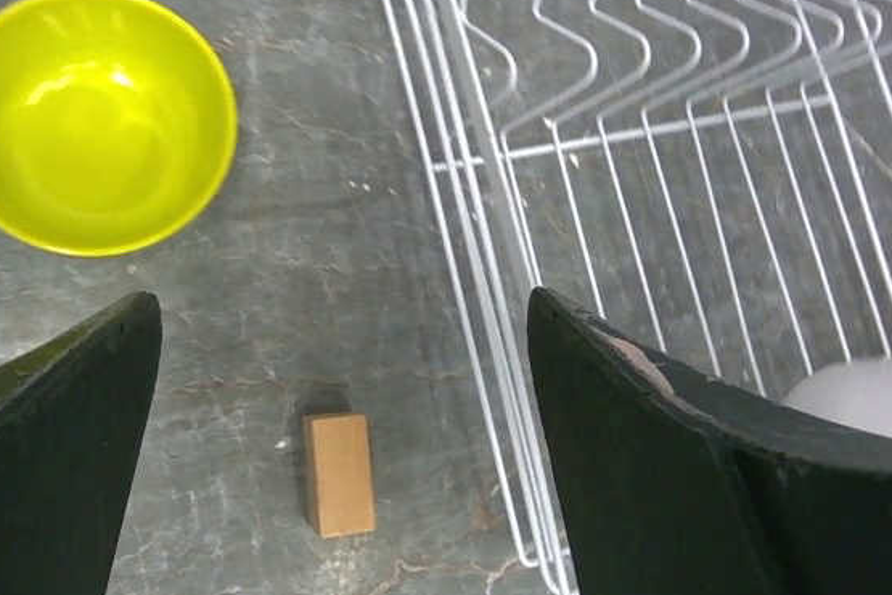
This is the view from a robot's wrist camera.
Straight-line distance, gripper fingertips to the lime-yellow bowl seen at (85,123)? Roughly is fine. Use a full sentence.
The lime-yellow bowl seen at (85,123) is located 0.22 m from the end effector's fingertips.
